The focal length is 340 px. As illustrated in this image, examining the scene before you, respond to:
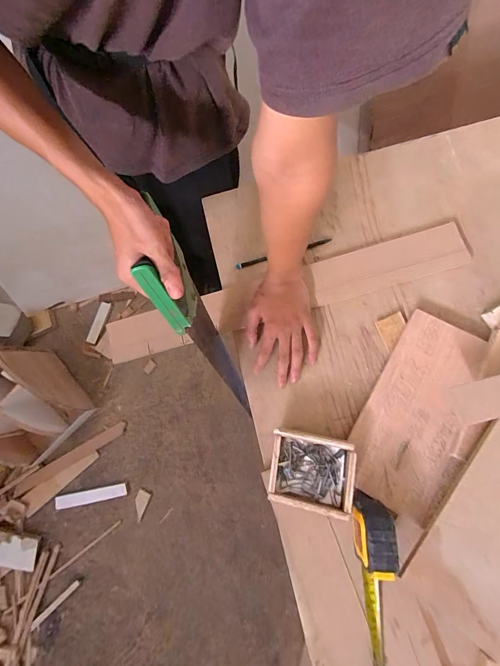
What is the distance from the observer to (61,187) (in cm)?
128.7

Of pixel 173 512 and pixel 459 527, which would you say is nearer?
pixel 459 527

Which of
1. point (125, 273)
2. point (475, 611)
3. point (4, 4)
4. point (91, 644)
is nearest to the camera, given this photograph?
point (4, 4)

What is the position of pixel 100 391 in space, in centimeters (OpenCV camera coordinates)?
(-59.1, 22.2, 130.1)

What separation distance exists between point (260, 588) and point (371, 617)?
85.8 centimetres

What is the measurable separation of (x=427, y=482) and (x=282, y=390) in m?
0.229

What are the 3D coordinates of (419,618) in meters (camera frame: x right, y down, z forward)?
(0.219, 0.374, 0.512)

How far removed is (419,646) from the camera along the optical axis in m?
0.508

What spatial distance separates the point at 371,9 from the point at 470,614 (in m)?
0.607

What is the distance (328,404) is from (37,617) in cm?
132.2

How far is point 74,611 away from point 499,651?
1279mm

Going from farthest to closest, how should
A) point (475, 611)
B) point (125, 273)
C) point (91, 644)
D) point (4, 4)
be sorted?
point (91, 644), point (475, 611), point (125, 273), point (4, 4)

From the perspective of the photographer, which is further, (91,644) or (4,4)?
(91,644)

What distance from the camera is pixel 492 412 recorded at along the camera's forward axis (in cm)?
50.7

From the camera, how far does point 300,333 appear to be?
0.540 metres

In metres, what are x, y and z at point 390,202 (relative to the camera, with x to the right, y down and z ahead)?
(0.239, -0.229, 0.592)

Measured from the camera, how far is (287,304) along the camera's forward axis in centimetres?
52.7

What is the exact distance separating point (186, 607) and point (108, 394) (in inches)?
29.84

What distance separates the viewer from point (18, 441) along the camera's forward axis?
1.152 m

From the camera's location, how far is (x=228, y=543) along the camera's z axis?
1.223 meters

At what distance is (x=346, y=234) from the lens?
0.585m

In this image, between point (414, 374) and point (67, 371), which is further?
point (67, 371)

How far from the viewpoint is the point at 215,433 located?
130.0 cm
